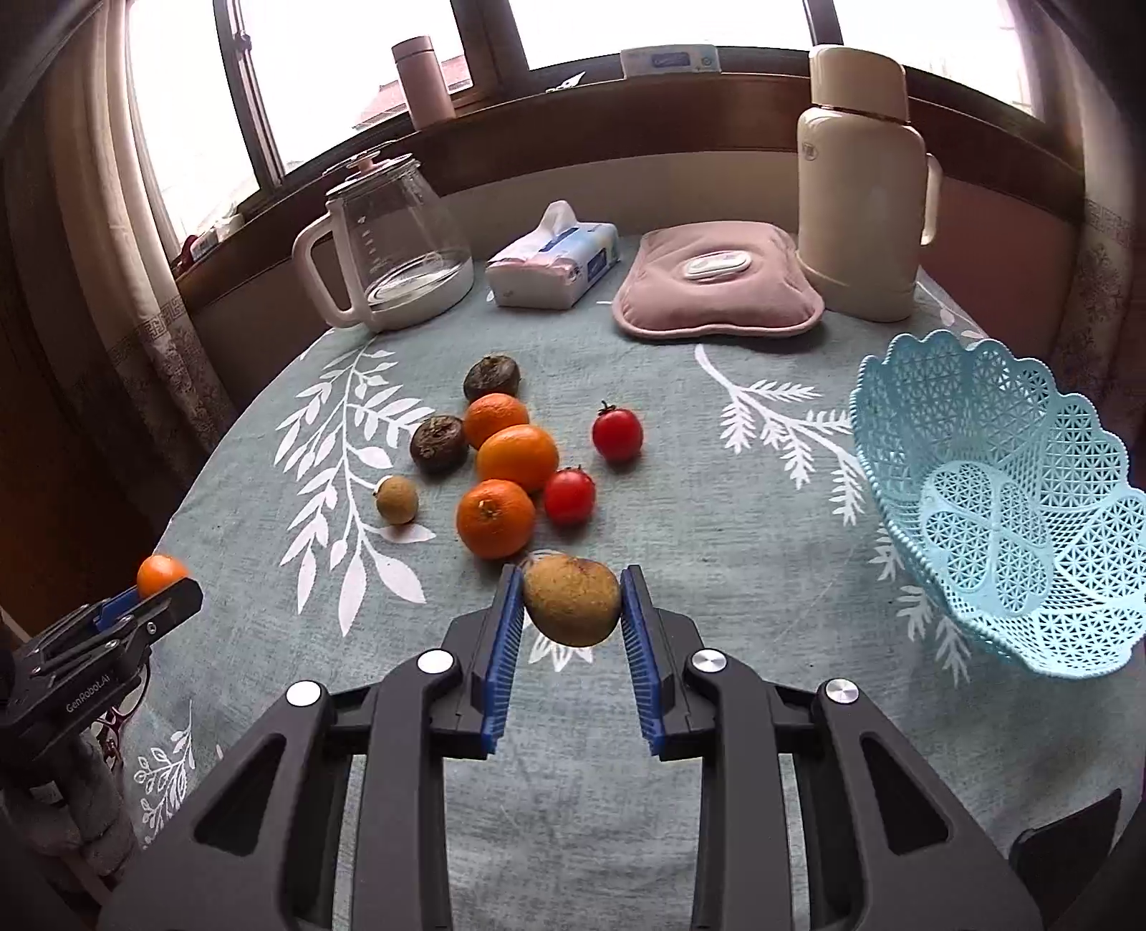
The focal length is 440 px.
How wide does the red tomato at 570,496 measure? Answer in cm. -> The real width of the red tomato at 570,496 is roughly 2.7 cm.
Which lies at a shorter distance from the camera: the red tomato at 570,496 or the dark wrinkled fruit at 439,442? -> For the red tomato at 570,496 versus the dark wrinkled fruit at 439,442, closer to the camera is the red tomato.
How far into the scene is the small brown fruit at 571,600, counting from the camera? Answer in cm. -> The z-distance from the camera to the small brown fruit at 571,600 is 10.8 cm.
